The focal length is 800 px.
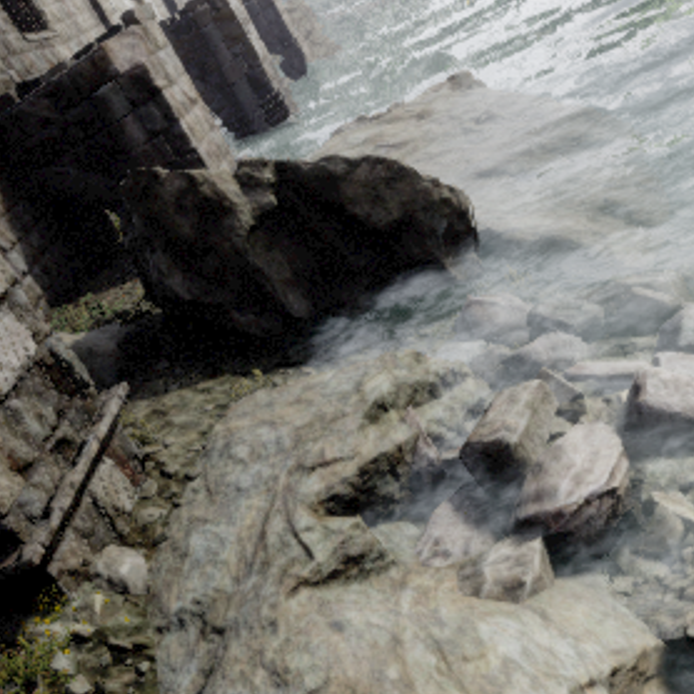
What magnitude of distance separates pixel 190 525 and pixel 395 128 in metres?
9.39

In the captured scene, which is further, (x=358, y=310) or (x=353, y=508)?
(x=358, y=310)

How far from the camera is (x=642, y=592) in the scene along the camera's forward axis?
191 inches

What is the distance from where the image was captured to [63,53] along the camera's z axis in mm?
17908

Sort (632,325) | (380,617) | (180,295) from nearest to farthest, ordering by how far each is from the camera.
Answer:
(380,617)
(632,325)
(180,295)

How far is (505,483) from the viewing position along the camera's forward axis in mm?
5723

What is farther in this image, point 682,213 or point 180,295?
point 682,213

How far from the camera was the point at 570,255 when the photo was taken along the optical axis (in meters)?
8.85

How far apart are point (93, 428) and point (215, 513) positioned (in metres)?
1.29

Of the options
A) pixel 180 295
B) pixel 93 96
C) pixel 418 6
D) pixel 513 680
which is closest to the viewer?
pixel 513 680

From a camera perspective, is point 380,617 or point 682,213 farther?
point 682,213

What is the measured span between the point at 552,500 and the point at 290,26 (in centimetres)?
2920

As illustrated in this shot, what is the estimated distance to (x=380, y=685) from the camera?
390 centimetres

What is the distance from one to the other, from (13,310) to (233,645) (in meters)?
3.34

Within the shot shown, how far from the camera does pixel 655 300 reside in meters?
7.19

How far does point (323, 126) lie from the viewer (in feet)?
65.4

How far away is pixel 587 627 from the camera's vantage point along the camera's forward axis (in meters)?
4.33

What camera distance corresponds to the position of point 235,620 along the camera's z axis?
16.3 ft

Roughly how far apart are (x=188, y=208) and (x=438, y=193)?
2641 millimetres

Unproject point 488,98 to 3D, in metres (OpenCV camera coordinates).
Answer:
(2.10, -3.82, 13.34)

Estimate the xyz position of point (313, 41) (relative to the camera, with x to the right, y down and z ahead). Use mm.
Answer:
(-1549, -11732, 32413)

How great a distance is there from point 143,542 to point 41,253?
7866mm

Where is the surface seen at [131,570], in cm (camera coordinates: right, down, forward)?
(-163, 168, 570)
